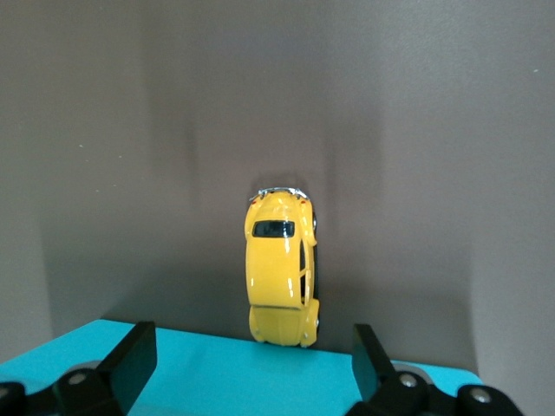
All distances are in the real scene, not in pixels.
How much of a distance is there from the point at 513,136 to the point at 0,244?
1.324 ft

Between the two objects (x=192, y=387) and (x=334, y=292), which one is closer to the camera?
(x=192, y=387)

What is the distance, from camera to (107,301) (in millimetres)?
277

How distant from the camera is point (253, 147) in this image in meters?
0.230

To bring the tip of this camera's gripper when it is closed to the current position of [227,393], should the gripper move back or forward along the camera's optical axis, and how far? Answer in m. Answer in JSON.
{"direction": "forward", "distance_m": 0.024}

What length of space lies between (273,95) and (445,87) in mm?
106

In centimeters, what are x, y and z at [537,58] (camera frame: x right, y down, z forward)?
(14.5, -8.5, 18.7)

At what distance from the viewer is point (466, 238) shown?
0.209m

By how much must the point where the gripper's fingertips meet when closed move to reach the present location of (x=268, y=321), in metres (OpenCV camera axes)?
(0.003, 0.014, 0.057)

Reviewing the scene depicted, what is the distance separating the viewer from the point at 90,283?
0.915ft

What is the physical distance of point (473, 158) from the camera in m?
0.201

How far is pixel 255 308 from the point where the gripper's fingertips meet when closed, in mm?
56

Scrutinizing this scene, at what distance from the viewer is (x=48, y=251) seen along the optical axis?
284mm

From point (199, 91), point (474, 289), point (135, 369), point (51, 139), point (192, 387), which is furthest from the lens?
point (51, 139)

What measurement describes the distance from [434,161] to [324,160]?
6.8cm

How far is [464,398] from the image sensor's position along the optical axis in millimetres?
95

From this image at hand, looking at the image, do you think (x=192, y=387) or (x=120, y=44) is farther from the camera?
(x=120, y=44)

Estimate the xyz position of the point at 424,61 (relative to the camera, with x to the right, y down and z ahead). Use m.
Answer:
(0.087, -0.088, 0.199)

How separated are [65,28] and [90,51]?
27mm

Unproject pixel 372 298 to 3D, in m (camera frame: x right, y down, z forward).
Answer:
(0.063, 0.061, 0.228)

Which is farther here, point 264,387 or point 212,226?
point 212,226

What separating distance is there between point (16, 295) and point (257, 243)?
0.247 meters

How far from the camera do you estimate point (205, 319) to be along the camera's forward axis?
26.0 cm

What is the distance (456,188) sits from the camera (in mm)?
206

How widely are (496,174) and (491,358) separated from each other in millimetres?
120

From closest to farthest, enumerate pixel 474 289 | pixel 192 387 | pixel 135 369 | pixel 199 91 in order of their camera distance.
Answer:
pixel 135 369 < pixel 192 387 < pixel 474 289 < pixel 199 91

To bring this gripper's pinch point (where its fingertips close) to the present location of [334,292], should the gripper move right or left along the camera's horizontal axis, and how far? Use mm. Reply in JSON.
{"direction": "right", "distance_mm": 49}
